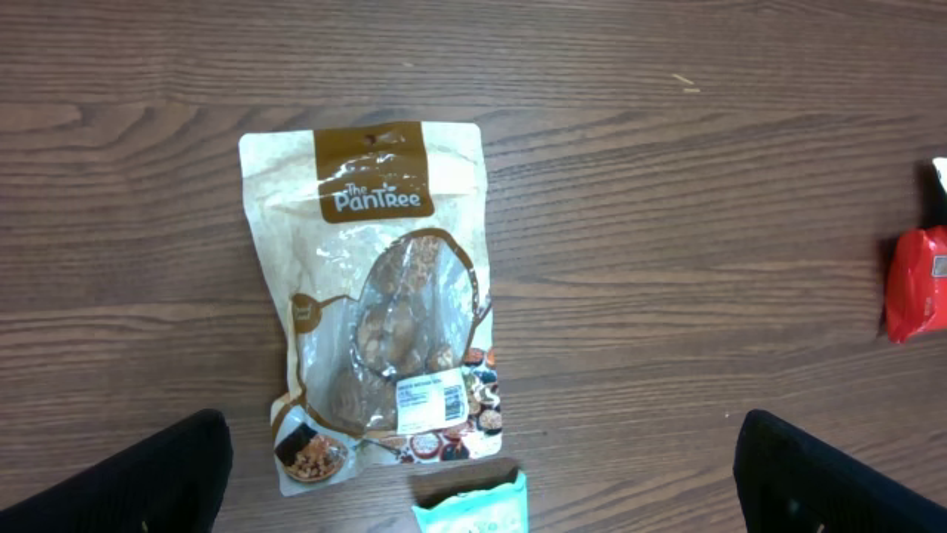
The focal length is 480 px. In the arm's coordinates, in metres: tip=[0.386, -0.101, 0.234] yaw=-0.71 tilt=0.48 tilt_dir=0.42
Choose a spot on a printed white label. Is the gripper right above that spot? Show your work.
Printed white label: at (432, 394)
Going straight down, the gripper lands at: (401, 311)
Gap right in the picture ≈ 0.021 m
Gap up in the picture ≈ -0.055 m
Picture right, in the arm's axes = (cos(yaw), sin(yaw)) = (cos(-0.71), sin(-0.71)) = (0.758, -0.652)
Picture up, in the arm's axes = (-sin(yaw), cos(yaw)) = (0.652, 0.758)
Move = gap right × picture right + gap up × picture up = 0.021 × (0.758, -0.652) + (-0.055) × (0.652, 0.758) = (-0.020, -0.055) m
Target = tip + move = (0.386, -0.101) + (-0.020, -0.055) = (0.366, -0.156) m
Length of the move = √((-0.020)² + (-0.055)²) = 0.059 m
Lined up (within 0.02 m)? 0.059 ≥ 0.02, so no
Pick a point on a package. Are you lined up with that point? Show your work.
Package: at (366, 194)
Going straight down, the gripper lands at: (401, 311)
Gap right in the picture ≈ -0.022 m
Gap up in the picture ≈ 0.073 m
Picture right, in the arm's axes = (cos(yaw), sin(yaw)) = (cos(-0.71), sin(-0.71)) = (0.758, -0.652)
Picture up, in the arm's axes = (-sin(yaw), cos(yaw)) = (0.652, 0.758)
Move = gap right × picture right + gap up × picture up = -0.022 × (0.758, -0.652) + 0.073 × (0.652, 0.758) = (0.031, 0.070) m
Target = tip + move = (0.386, -0.101) + (0.031, 0.070) = (0.417, -0.031) m
Length of the move = √(0.031² + 0.070²) = 0.077 m
Lined up (within 0.02 m)? 0.077 ≥ 0.02, so no
